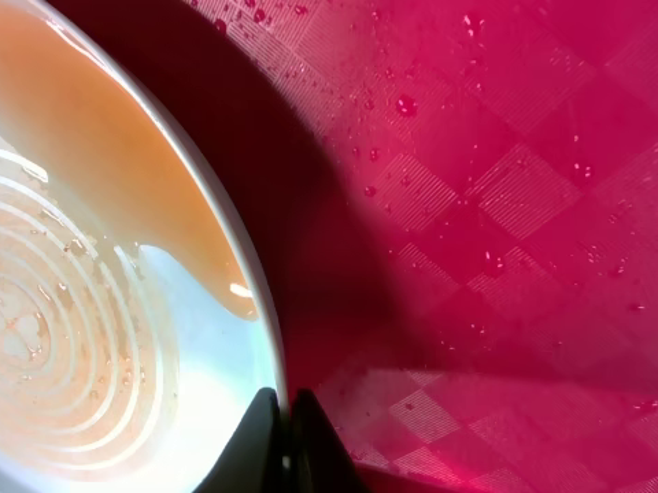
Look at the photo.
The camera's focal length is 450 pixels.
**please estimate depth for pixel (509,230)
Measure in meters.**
0.078

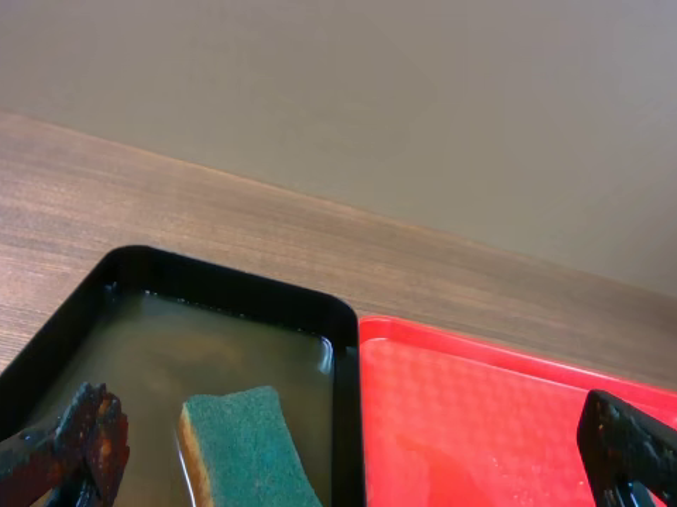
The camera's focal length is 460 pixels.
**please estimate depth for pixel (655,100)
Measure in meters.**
0.576

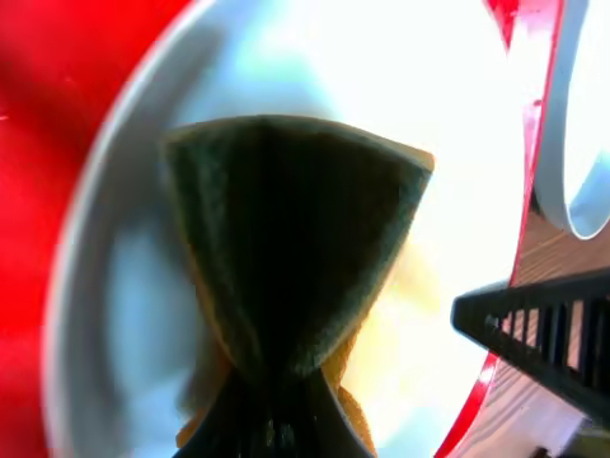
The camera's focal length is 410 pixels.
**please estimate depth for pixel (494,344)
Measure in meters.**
0.176

